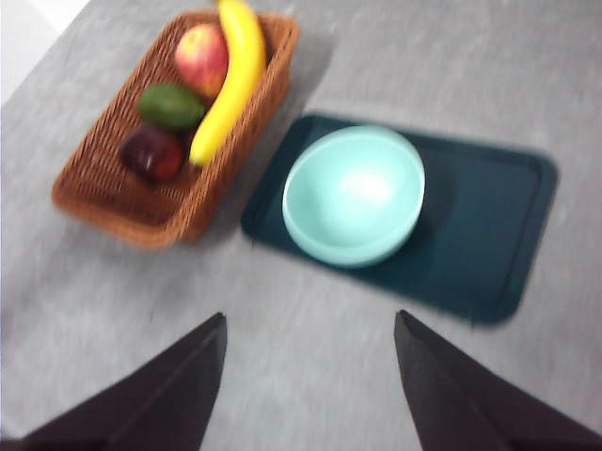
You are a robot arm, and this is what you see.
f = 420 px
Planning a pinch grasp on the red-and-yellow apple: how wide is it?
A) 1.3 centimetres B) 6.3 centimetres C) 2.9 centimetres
B
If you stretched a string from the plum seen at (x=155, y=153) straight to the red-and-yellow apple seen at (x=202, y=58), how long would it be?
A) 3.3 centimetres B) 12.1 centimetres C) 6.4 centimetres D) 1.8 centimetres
B
